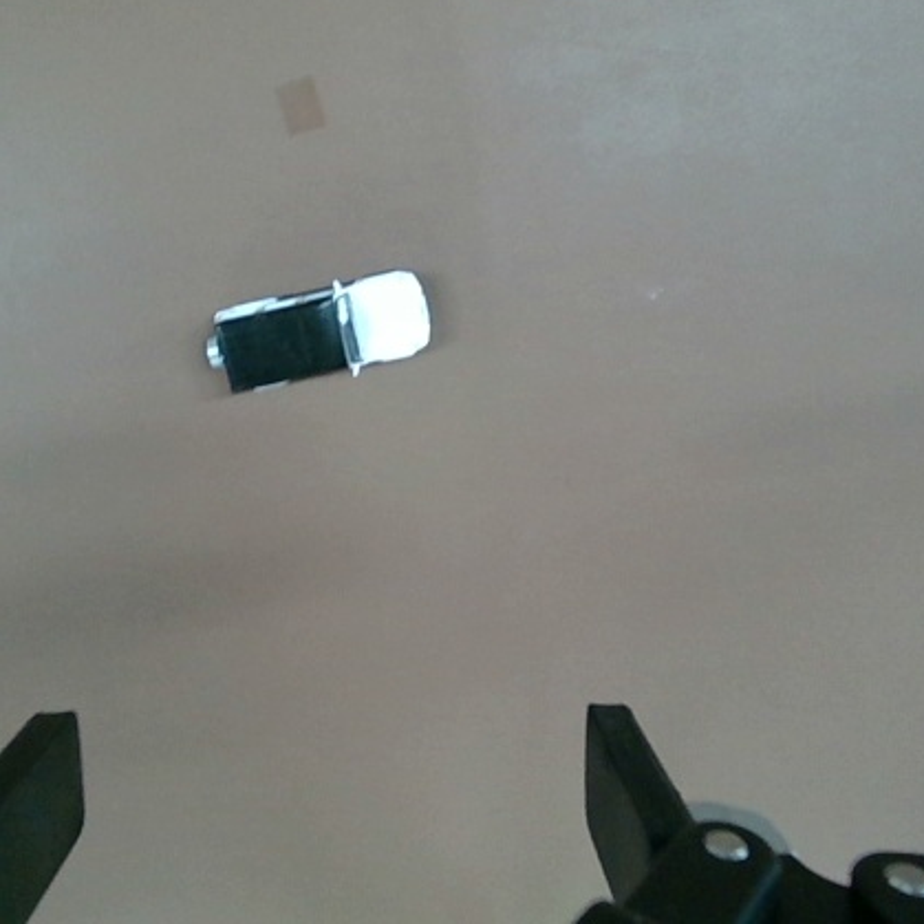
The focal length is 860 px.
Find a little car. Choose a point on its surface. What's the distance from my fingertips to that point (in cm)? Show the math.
Where the fingertips would meet: at (339, 727), depth ~ 16.4 cm
Little car: at (364, 323), depth ~ 52.1 cm
Forward = object depth - fingertip depth = 52.1 - 16.4 = 35.7 cm
Right of the fingertips ~ -0.7 cm
Down from the fingertips ~ -11.2 cm
Total distance = sqrt(forward**2 + right**2 + down**2) = sqrt(35.7**2 + (-0.7)**2 + (-11.2)**2) = 37.4 cm
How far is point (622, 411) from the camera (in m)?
0.550
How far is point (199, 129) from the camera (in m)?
0.516
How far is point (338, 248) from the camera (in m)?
0.531
